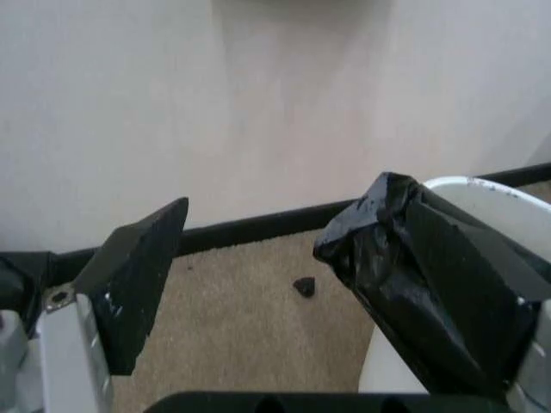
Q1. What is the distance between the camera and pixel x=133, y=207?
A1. 52.7 centimetres

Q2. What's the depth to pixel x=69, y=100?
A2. 41.0 centimetres

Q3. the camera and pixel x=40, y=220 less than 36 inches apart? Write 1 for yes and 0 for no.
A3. 1

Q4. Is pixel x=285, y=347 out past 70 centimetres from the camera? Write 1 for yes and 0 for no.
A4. 0

